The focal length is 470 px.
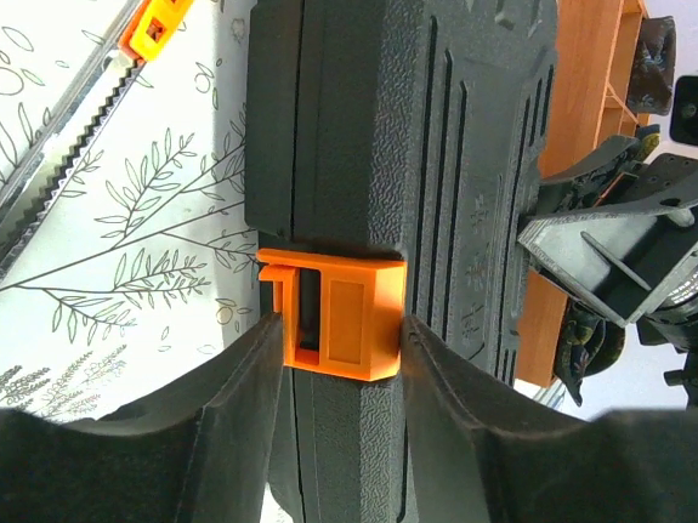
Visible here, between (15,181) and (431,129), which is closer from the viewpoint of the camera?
(15,181)

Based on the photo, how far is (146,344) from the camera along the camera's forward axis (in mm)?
156

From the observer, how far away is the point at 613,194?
29.5cm

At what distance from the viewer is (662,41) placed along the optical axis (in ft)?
1.40

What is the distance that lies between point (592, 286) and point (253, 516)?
21.3 centimetres

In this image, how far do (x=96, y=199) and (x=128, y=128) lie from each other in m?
0.02

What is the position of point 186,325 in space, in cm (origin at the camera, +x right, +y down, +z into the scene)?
(-5.8, 2.3, 16.7)

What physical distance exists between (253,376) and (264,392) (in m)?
0.01

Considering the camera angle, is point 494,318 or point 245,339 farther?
point 494,318

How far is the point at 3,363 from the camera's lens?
0.409 feet

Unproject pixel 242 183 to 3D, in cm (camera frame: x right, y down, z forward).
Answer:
(-3.9, -2.9, 17.4)

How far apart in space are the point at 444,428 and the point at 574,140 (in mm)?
372

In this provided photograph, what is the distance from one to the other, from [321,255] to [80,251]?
69mm

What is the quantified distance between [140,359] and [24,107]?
0.08m

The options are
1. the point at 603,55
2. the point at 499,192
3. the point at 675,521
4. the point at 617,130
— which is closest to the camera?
the point at 675,521

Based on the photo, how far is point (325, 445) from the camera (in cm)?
16.4

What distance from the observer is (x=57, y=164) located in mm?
125

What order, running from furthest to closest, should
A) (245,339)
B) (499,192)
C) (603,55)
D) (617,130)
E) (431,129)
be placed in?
1. (617,130)
2. (603,55)
3. (499,192)
4. (431,129)
5. (245,339)

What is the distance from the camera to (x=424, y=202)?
14.7cm

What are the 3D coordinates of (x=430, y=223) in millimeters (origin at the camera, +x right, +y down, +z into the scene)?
(27, -12, 155)

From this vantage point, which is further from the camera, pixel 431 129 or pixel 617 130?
pixel 617 130

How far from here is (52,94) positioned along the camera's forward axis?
121 millimetres

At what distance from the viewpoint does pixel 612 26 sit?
1.184ft
